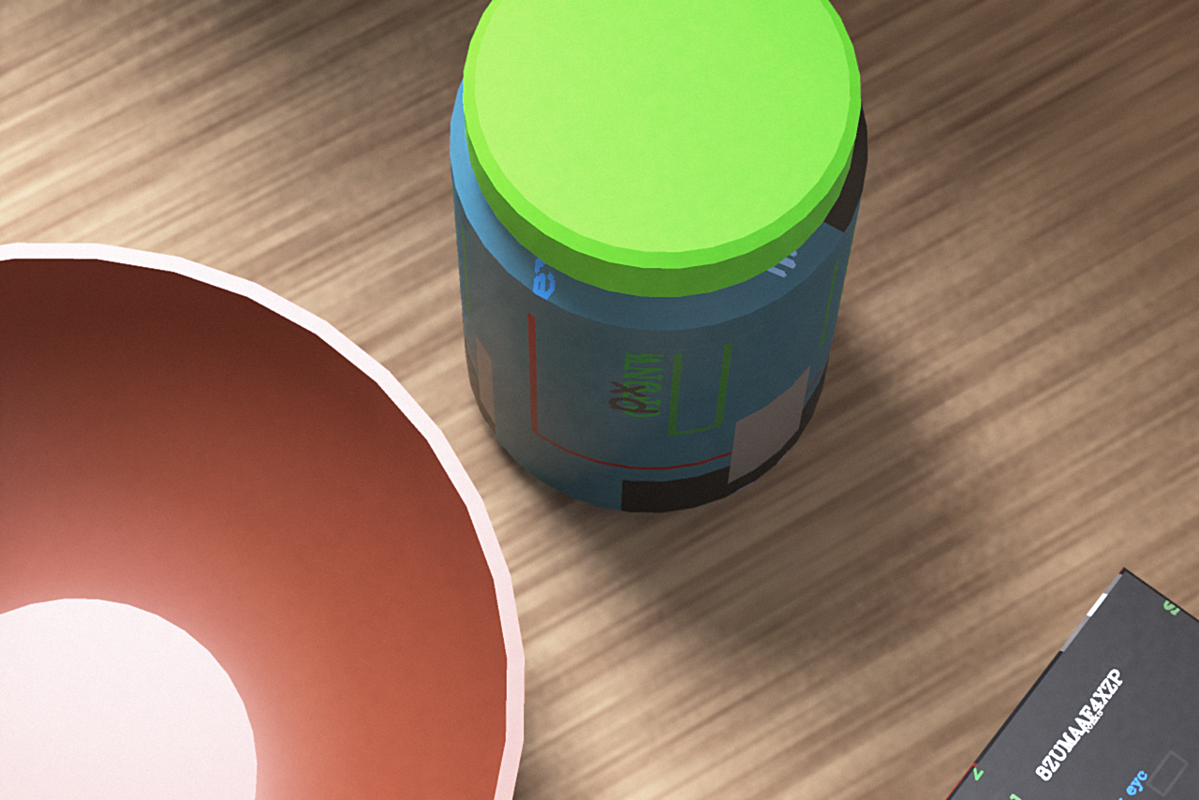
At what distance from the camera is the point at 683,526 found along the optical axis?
58.0cm

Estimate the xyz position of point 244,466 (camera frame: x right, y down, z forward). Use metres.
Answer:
(-0.067, 0.013, 0.561)

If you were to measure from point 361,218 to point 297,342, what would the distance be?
0.072 m

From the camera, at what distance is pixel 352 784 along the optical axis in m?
0.547

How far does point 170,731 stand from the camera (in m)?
0.558

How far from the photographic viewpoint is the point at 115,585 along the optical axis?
0.569 meters

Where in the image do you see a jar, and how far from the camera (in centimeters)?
[654,236], 48.0 centimeters

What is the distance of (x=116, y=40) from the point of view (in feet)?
2.039

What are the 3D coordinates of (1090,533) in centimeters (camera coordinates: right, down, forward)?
(9.7, 2.6, 58.0)

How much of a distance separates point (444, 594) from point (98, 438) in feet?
0.260

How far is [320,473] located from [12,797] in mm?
84

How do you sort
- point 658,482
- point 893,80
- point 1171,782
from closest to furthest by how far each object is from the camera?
point 1171,782 → point 658,482 → point 893,80

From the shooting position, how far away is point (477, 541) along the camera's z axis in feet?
1.707

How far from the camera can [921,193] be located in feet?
1.999

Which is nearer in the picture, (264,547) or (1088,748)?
(1088,748)

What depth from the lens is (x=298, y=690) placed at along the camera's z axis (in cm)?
56.0

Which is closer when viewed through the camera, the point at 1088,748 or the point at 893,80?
the point at 1088,748

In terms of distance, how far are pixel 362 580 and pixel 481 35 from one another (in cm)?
11.4
